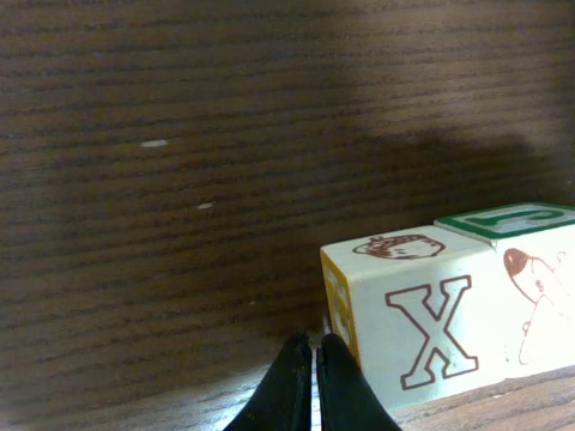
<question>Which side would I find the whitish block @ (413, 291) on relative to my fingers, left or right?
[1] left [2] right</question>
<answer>[2] right</answer>
